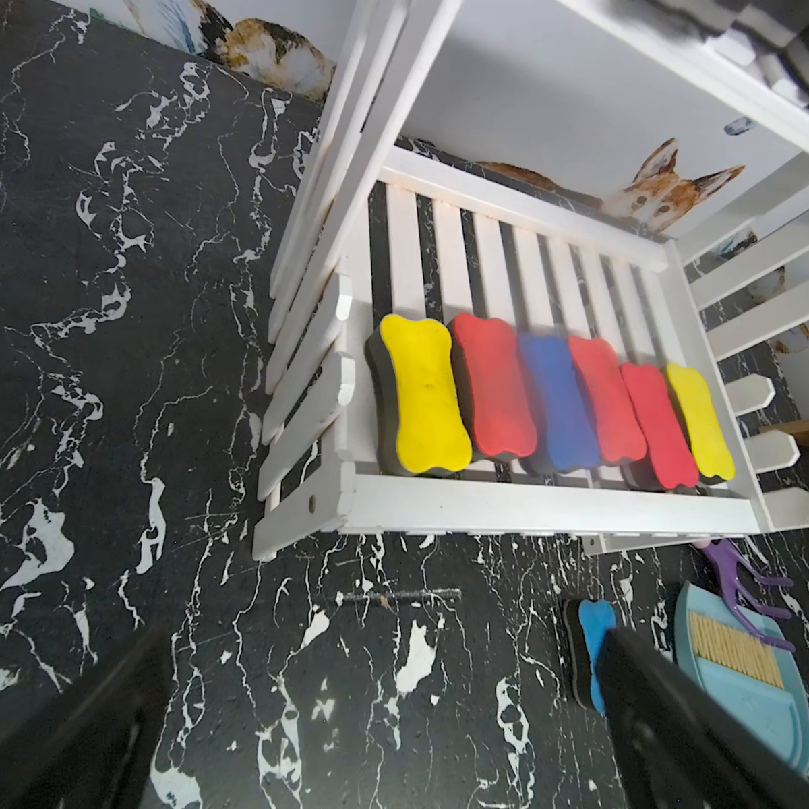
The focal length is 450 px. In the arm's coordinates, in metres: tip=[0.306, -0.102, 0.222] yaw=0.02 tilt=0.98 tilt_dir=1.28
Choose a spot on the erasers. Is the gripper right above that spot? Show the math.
Erasers: at (559, 402)
Spot straight below the gripper: (237, 635)
Offset right in the image: about 0.122 m
Offset up in the image: about 0.102 m
Image right, in the arm's axes = (cos(yaw), sin(yaw)) = (cos(0.02), sin(0.02)) = (1.000, 0.020)
Image up, in the arm's axes = (-sin(yaw), cos(yaw)) = (-0.020, 1.000)
Move = offset right * image right + offset up * image up = 0.122 * (1.000, 0.020) + 0.102 * (-0.020, 1.000) = (0.120, 0.104) m
Goal = tip + move = (0.306, -0.102) + (0.120, 0.104) = (0.426, 0.002) m
Distance to move = sqrt(0.120^2 + 0.104^2) = 0.159 m
Lined up (within 0.02 m)? 0.159 >= 0.02, so no
